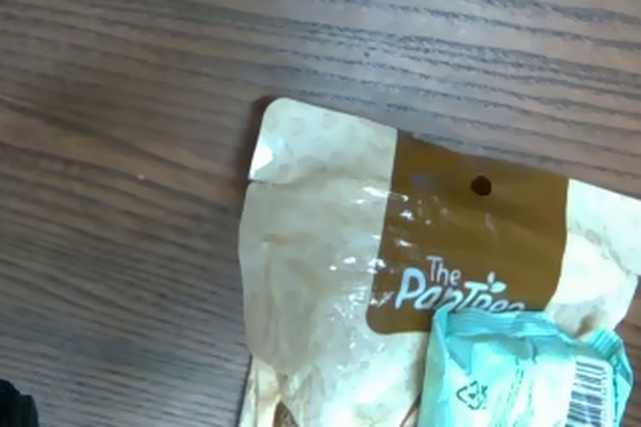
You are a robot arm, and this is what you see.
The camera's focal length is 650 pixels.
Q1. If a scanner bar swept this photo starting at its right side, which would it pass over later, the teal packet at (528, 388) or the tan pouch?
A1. the tan pouch

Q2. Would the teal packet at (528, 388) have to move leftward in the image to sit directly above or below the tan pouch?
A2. yes

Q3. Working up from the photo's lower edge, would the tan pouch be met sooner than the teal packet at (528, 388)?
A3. no

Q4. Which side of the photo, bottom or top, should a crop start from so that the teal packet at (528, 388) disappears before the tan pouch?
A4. bottom

